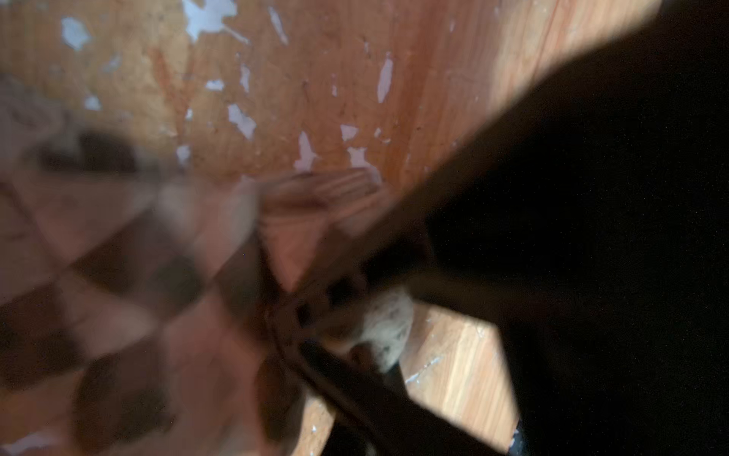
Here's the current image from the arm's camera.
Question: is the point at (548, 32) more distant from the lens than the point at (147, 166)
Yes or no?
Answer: Yes.

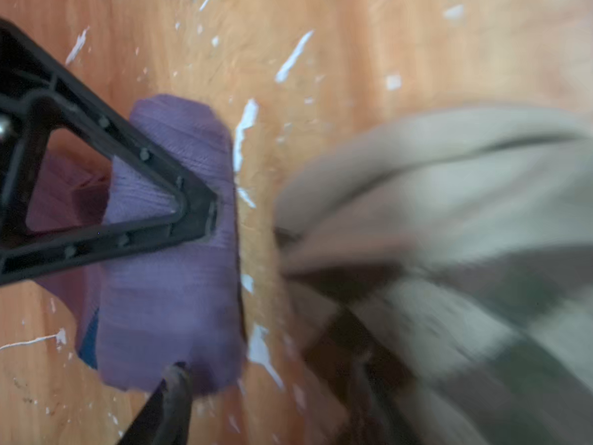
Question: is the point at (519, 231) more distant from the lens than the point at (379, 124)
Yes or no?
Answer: No.

